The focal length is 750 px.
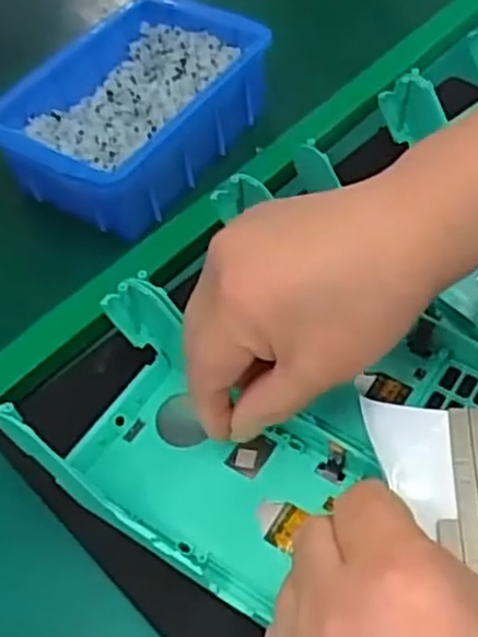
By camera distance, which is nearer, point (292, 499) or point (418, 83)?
point (292, 499)

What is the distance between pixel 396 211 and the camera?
0.871 ft

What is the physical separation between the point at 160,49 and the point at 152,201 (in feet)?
0.381

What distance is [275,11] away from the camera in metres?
0.591

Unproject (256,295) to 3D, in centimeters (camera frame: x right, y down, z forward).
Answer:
(0.6, -0.8, 26.3)

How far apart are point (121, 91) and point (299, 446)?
240 mm

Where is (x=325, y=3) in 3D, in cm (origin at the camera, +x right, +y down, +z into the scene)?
(6.7, -24.5, 57.4)

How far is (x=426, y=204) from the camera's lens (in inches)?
10.32

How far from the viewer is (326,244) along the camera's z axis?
26.8 cm

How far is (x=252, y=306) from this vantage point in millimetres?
262

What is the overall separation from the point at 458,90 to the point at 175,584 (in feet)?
1.122

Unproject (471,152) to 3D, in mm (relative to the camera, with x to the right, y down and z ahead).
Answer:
(83, -59, 264)

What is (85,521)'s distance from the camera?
320mm

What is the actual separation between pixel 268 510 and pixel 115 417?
0.268 feet

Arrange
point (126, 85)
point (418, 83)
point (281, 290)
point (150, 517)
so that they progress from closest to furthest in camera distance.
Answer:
1. point (281, 290)
2. point (150, 517)
3. point (418, 83)
4. point (126, 85)

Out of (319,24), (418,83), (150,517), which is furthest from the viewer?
(319,24)

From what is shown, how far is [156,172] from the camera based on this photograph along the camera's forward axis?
0.384 m

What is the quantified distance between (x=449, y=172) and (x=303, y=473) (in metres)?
0.139

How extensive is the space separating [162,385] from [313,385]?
3.78 inches

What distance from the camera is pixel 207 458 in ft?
1.085

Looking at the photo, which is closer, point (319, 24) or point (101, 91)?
point (101, 91)

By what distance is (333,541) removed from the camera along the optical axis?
0.246 meters

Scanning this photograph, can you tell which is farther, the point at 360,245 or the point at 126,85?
the point at 126,85
